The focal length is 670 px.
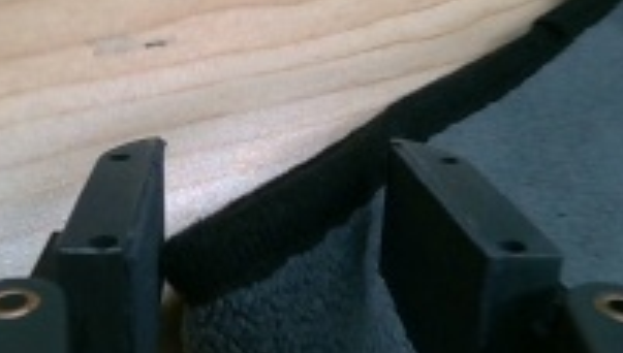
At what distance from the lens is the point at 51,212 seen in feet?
0.378

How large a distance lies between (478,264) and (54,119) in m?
0.086

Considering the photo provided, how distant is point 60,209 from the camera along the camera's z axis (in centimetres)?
11.6

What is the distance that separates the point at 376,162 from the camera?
0.411 ft

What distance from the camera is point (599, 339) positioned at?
0.067m

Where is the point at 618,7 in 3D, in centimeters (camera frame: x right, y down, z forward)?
(8.8, -5.0, 20.9)

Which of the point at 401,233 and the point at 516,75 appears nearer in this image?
the point at 401,233

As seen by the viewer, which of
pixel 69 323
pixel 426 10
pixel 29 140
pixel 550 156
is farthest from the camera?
pixel 426 10

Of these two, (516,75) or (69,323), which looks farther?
(516,75)

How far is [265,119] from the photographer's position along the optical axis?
0.481 ft

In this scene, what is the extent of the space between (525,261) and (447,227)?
0.011 m

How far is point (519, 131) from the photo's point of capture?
16.5 centimetres

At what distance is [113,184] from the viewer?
0.084 meters

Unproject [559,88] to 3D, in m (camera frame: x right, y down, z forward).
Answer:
(0.062, -0.023, 0.180)

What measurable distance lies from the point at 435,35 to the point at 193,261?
117mm

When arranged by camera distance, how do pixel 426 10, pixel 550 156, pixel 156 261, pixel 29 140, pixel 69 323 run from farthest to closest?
pixel 426 10, pixel 550 156, pixel 29 140, pixel 156 261, pixel 69 323

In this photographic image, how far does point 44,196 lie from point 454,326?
0.245 feet

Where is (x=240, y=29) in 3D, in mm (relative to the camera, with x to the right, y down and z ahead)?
(-17, -35, 158)

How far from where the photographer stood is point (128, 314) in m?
0.071

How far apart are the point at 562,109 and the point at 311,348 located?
11.0cm

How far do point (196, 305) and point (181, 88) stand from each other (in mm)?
63

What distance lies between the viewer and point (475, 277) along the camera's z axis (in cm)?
7.6

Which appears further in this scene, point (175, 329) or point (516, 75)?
point (516, 75)
